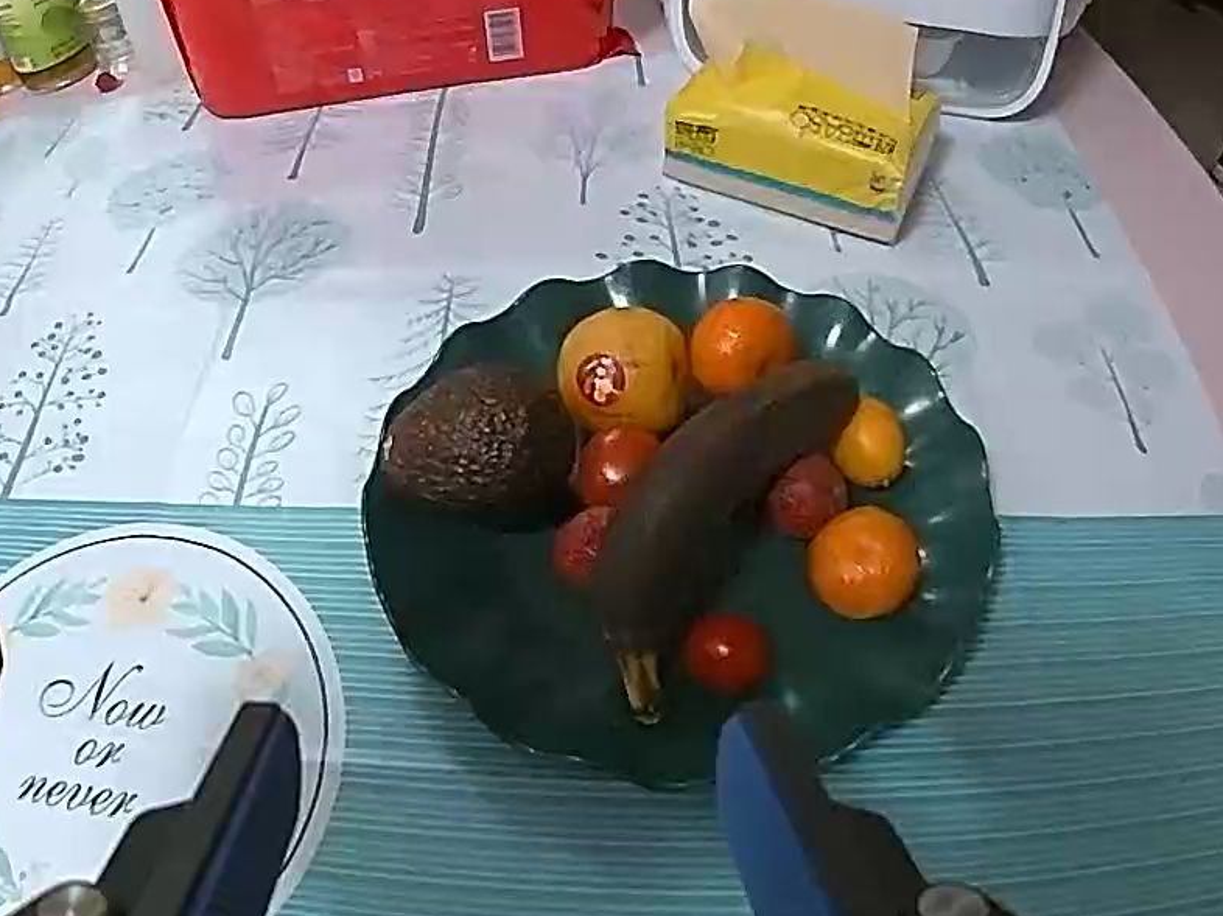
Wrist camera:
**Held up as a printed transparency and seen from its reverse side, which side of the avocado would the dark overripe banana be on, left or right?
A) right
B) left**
B

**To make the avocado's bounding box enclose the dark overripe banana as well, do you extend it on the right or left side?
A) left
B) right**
B

